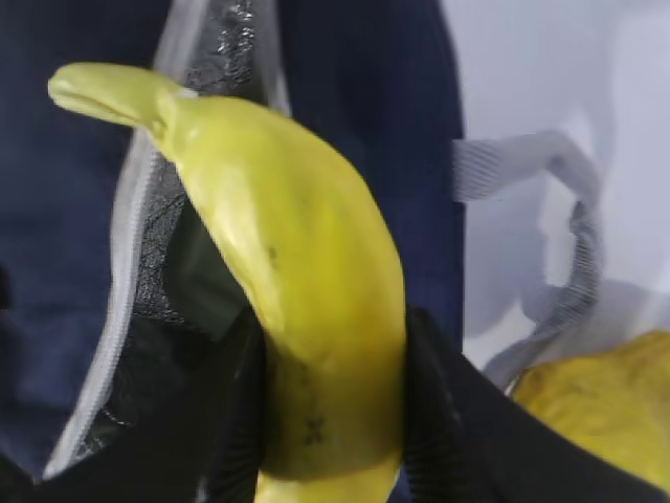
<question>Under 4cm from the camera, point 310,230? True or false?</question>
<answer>False</answer>
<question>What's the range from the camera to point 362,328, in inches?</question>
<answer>Somewhere near 3.8in.</answer>
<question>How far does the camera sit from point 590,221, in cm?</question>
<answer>I'd say 25.9cm.</answer>
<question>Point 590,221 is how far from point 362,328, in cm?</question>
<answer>20.3cm</answer>
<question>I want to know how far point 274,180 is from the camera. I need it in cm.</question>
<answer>It's roughly 9.9cm from the lens.</answer>
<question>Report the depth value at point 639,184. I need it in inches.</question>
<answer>The depth is 9.8in.</answer>
